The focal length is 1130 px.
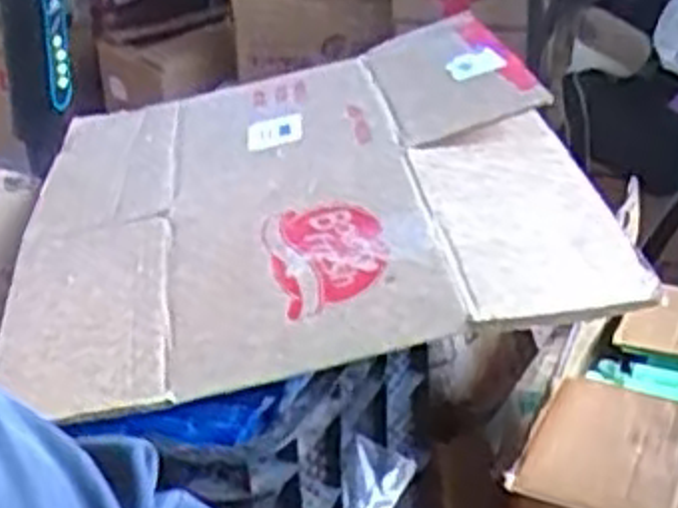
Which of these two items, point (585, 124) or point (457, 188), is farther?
point (585, 124)

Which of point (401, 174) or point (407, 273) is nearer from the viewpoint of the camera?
point (407, 273)

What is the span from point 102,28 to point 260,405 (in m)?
2.053

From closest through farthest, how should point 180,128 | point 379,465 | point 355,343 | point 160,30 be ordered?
point 355,343 < point 379,465 < point 180,128 < point 160,30

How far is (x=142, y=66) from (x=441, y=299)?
6.118ft

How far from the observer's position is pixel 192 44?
7.919ft

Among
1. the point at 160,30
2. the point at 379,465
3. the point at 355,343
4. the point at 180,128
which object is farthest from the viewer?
the point at 160,30

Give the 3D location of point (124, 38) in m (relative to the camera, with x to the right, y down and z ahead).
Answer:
(-0.508, -0.511, 2.666)

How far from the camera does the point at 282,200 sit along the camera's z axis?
91.2 centimetres

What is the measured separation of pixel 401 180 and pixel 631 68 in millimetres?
1197

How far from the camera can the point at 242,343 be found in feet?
2.517

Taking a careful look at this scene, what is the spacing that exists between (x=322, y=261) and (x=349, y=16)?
1368 millimetres

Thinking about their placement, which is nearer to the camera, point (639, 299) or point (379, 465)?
point (639, 299)

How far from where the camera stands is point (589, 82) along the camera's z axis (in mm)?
1980

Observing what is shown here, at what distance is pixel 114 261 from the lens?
896 millimetres

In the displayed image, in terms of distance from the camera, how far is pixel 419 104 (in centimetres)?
106.2

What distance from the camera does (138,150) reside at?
3.618ft

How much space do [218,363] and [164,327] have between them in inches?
2.49

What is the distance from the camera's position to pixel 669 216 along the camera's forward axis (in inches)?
81.47

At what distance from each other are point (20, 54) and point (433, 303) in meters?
0.774

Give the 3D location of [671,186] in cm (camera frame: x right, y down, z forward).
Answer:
(58.5, -12.0, 202.3)

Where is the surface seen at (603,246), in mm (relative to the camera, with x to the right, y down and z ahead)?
(184, -6, 798)

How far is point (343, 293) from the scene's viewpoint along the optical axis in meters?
0.789
